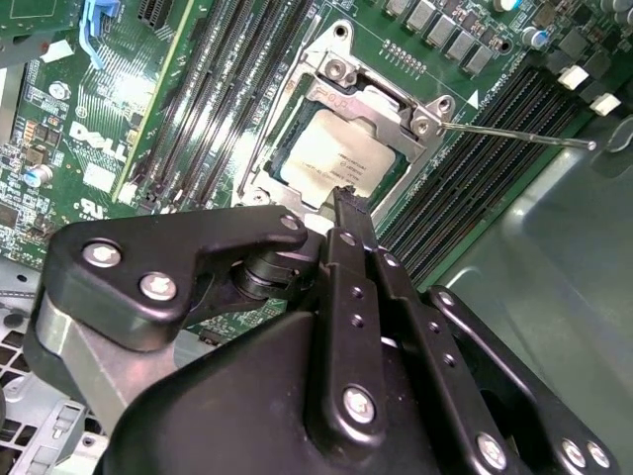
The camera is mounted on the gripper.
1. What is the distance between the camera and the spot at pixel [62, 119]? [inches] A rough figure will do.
7
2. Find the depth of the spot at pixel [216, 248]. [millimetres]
91
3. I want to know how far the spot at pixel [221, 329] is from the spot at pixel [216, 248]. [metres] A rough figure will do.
0.17
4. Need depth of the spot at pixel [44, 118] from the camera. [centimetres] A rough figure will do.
18
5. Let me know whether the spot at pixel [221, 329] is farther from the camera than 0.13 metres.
yes
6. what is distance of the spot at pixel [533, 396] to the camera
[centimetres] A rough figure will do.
9
